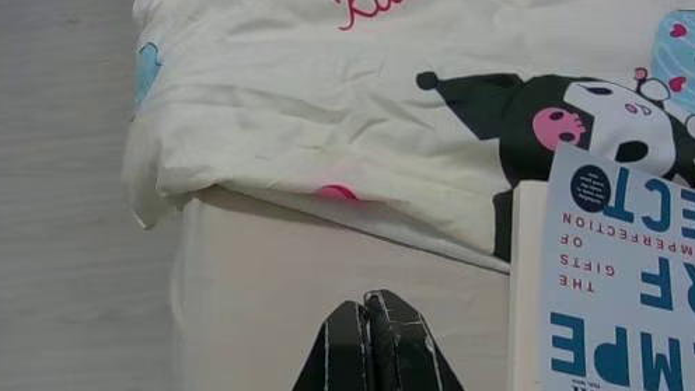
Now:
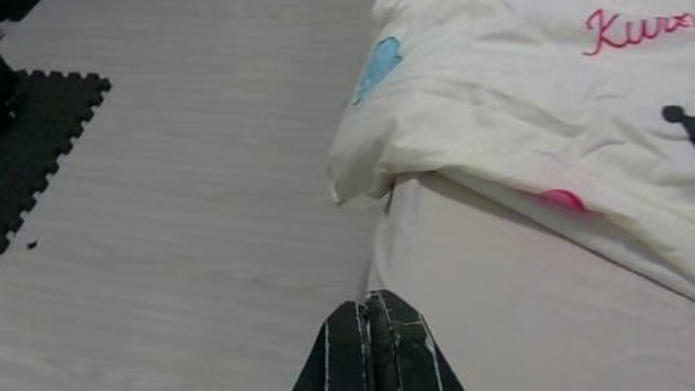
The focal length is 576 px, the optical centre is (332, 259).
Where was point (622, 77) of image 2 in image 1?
[377, 49]
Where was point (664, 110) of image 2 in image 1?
[418, 77]
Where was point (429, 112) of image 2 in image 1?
[191, 125]
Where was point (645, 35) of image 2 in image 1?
[392, 0]
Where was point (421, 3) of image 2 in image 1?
[172, 0]
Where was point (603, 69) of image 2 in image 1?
[356, 44]
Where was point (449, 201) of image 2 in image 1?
[232, 215]
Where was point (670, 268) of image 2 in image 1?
[452, 240]
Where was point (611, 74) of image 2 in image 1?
[366, 48]
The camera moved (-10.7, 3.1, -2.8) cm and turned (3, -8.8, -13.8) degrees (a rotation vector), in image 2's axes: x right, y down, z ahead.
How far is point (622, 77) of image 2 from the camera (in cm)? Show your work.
In image 1: (377, 49)
Lens distortion: small
Without the rotation = (377, 49) rotated by (-3, 8.8, 13.8) degrees = (512, 104)
Shift in x = 512 - 622 = -110 px
Pixels from centre = 512 - 332 = 180 px
Depth = (focal length · move right - pixels from centre · move ahead) / shift = (576 · (-10.7) - 180 · (-2.8)) / (-110) = (-6163.2 - (-504)) / (-110) = -5659.2 / (-110) = 51.4 cm
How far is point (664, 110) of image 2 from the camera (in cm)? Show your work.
In image 1: (418, 77)
Lens distortion: small
Without the rotation = (418, 77) rotated by (-3, 8.8, 13.8) degrees = (548, 140)
Shift in x = 548 - 664 = -116 px
Pixels from centre = 548 - 332 = 216 px
Depth = (focal length · move right - pixels from centre · move ahead) / shift = (576 · (-10.7) - 216 · (-2.8)) / (-116) = (-6163.2 - (-604.8)) / (-116) = -5558.4 / (-116) = 47.9 cm
